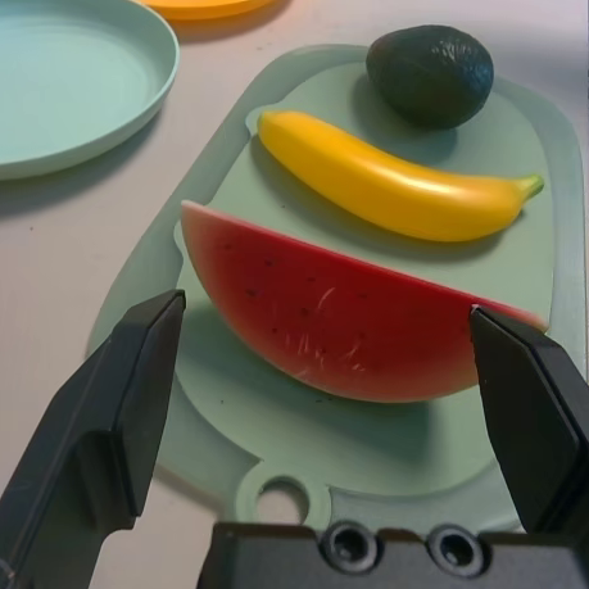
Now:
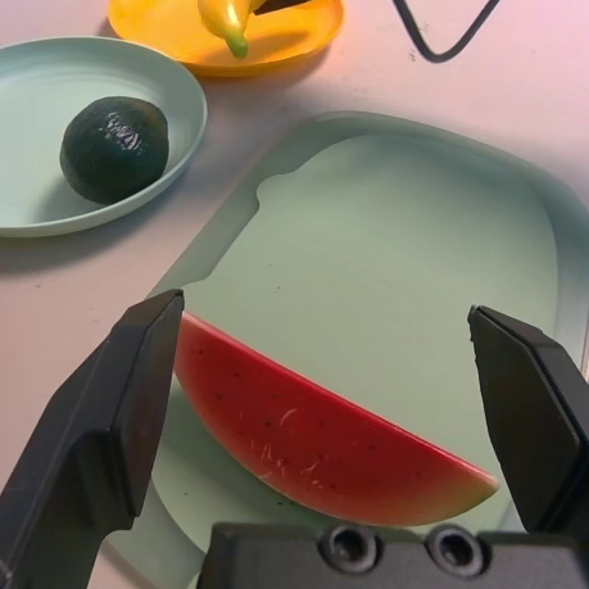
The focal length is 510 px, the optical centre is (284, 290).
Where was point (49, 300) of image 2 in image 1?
[45, 240]
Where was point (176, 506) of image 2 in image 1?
[212, 415]
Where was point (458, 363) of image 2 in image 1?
[466, 265]
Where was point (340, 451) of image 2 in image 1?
[383, 324]
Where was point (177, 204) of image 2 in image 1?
[165, 140]
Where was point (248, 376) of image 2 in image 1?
[281, 263]
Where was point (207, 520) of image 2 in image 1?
[246, 425]
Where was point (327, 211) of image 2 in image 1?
hidden
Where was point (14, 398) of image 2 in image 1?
[24, 334]
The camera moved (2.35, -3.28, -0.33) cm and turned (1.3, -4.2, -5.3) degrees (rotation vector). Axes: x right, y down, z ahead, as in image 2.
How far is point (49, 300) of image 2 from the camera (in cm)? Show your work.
Same point in image 1: (45, 240)
Lens distortion: small
Corrected for the turn = (45, 240) rotated by (-1.3, 4.2, 5.3) degrees = (94, 234)
Shift in y = 234 − 300 = -66 px
Pixels from centre = 234 − 290 = -56 px
Depth = (focal length × move down − pixels from centre × move ahead) ÷ shift = (510 × (-3.28) − (-56) × (-0.33)) ÷ (-66) = (-1672.8 − 18.48) ÷ (-66) = -1691.28 ÷ (-66) = 25.6 cm
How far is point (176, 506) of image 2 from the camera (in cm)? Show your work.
Same point in image 1: (212, 415)
Lens distortion: small
Corrected for the turn = (212, 415) rotated by (-1.3, 4.2, 5.3) degrees = (238, 421)
Shift in y = 421 − 506 = -85 px
Pixels from centre = 421 − 290 = 131 px
Depth = (focal length × move down − pixels from centre × move ahead) ÷ shift = (510 × (-3.28) − 131 × (-0.33)) ÷ (-85) = (-1672.8 − (-43.23)) ÷ (-85) = -1629.57 ÷ (-85) = 19.2 cm
